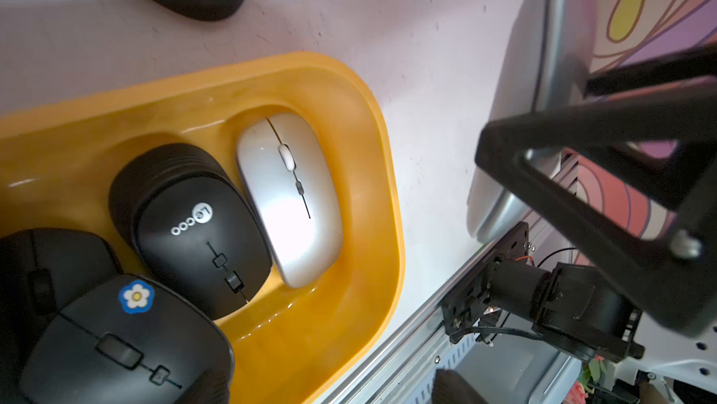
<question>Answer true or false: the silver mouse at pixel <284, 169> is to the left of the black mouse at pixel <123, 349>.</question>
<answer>False.</answer>
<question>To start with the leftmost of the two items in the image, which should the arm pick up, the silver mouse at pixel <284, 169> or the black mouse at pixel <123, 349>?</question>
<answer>The black mouse.</answer>
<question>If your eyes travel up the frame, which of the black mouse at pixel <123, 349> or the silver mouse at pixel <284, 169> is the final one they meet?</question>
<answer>The silver mouse.</answer>
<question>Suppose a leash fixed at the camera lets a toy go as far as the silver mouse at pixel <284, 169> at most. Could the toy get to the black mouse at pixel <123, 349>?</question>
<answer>Yes.</answer>
